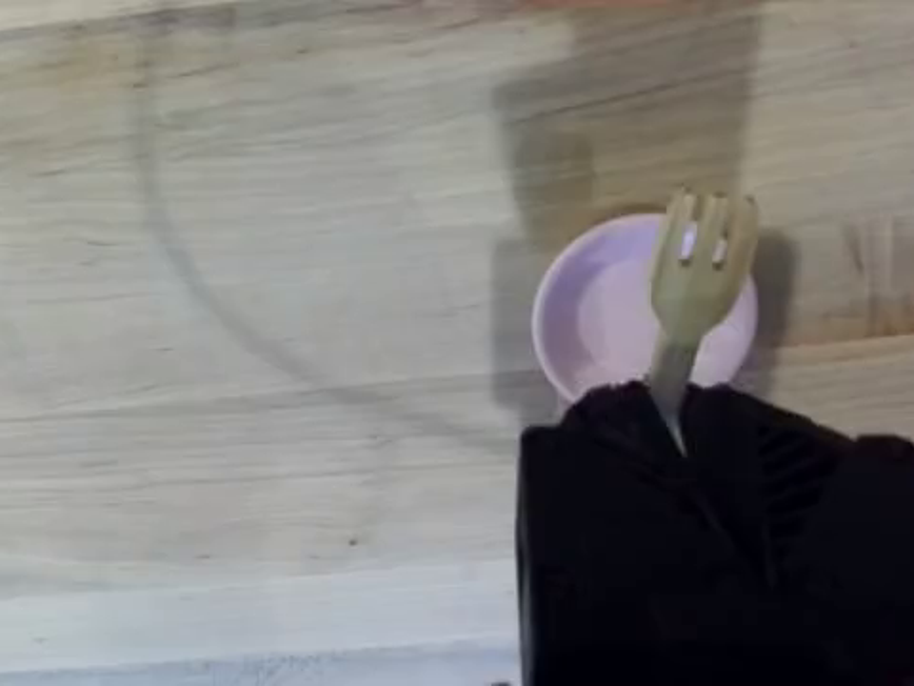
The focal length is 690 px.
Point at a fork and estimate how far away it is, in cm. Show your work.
Pixel: (703, 269)
Edges: (650, 295), (728, 312)
Size in the image = sqrt((728 - 650)**2 + (312 - 295)**2) = 80 px
Real size ~ 2.3 cm
Depth = focal length * real size / size in the image = 690 * 2.3 / 80 = 19.8 cm
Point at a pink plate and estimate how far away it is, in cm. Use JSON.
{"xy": [610, 315], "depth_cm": 25.3}
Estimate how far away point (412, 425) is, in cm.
27.9
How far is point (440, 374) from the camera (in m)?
0.270
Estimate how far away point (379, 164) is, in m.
0.238
